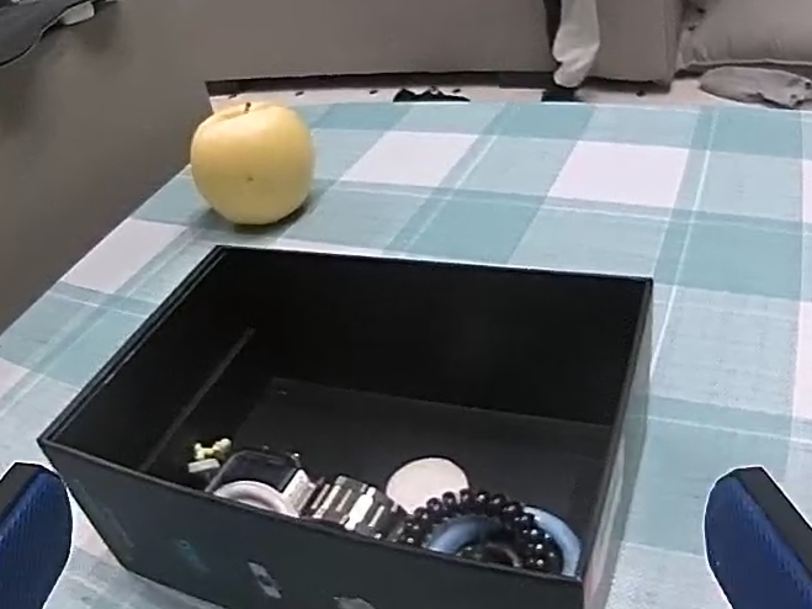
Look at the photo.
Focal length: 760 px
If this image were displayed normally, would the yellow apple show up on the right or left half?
left

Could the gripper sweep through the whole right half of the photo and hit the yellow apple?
no

